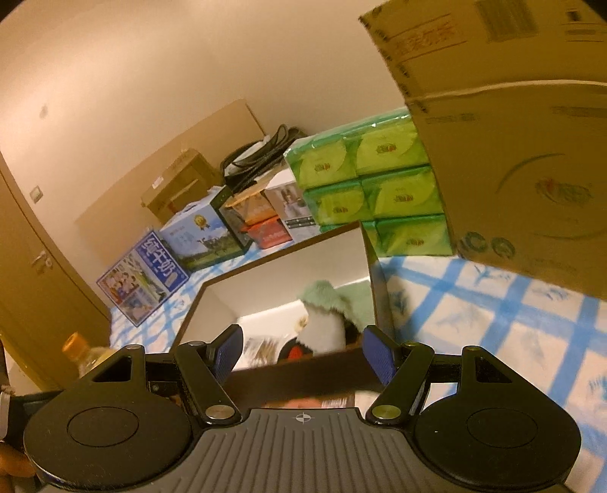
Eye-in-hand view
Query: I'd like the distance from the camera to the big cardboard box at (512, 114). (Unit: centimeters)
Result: 20.0 cm
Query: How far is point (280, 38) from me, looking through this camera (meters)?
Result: 1.033 m
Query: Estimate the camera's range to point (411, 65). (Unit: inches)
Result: 10.1 in
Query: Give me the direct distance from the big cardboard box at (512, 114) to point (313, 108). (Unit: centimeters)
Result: 123.3 cm
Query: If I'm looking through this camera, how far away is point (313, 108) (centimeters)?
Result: 125.9 cm
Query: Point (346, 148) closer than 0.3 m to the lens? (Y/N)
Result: N
